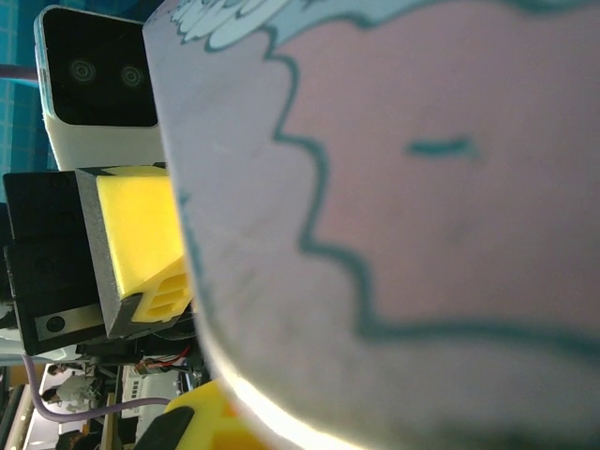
Need depth of the surface at [68, 28] from the camera.
I'd say 139 millimetres.
Need depth of the surface at [137, 27] from the camera.
I'd say 150 millimetres.
Need depth of the surface at [86, 104] from the camera.
I'd say 151 millimetres.
Need depth of the surface at [148, 226] from the camera.
I'd say 95 millimetres.
Need depth of the surface at [169, 210] from the camera.
I'd say 95 millimetres.
Need depth of the surface at [126, 204] from the camera.
I'd say 95 millimetres.
